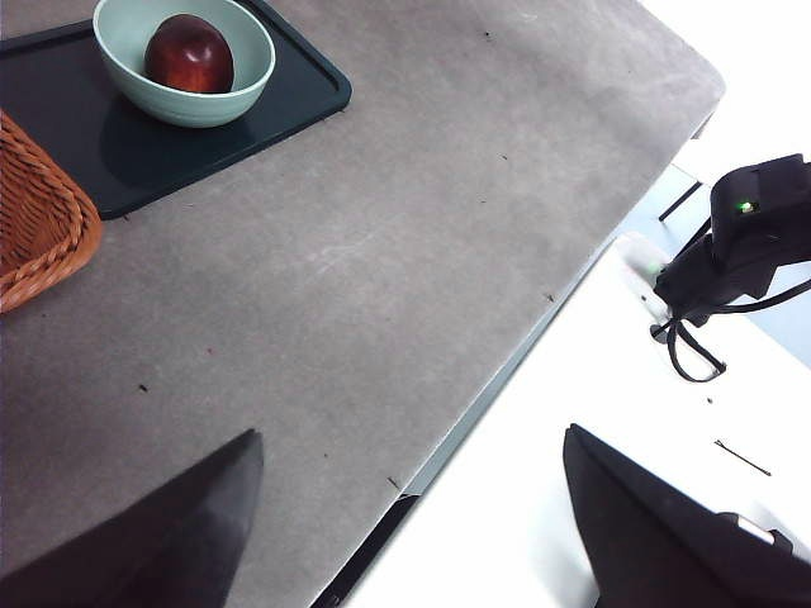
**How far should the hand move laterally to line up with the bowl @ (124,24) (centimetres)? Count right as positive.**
-21.0

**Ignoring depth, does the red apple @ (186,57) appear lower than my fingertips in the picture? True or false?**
False.

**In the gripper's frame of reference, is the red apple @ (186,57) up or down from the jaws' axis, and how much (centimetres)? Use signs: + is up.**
9.1

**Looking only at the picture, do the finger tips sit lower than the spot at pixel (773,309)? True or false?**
True.

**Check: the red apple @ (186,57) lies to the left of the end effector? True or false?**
True.

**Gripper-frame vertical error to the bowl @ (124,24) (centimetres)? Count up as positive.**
11.5

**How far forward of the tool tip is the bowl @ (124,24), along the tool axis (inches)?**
14.0

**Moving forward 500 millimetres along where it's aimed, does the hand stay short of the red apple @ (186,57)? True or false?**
False.

